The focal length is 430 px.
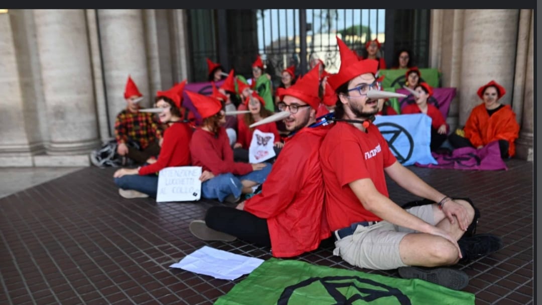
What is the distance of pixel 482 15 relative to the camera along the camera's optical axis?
7.68 m

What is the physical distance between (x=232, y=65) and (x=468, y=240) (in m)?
8.49

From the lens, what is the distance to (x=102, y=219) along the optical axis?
472cm

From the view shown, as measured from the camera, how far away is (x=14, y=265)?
144 inches

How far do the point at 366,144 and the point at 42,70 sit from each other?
6.93m

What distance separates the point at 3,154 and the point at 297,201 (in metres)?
6.88

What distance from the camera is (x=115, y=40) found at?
334 inches

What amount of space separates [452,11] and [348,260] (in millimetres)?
7355

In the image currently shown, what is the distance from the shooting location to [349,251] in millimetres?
3225

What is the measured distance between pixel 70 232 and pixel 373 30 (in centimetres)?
816

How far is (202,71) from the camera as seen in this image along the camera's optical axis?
11.0 m

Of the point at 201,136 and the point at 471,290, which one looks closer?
the point at 471,290

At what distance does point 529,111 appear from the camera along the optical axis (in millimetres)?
7258

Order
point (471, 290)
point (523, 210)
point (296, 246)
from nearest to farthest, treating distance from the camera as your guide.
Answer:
point (471, 290), point (296, 246), point (523, 210)

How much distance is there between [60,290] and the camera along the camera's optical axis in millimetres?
3172

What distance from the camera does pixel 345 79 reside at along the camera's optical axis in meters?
3.00

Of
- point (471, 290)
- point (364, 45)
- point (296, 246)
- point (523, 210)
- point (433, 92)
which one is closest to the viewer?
point (471, 290)

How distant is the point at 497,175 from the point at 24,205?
624 cm

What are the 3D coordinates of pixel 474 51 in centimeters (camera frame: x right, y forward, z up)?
(370, 788, 184)

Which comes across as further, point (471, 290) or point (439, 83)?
point (439, 83)

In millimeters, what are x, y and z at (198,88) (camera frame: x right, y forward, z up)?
(-1561, 9406, 1381)

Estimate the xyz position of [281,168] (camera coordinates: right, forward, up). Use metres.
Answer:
(0.08, 3.31, -0.12)
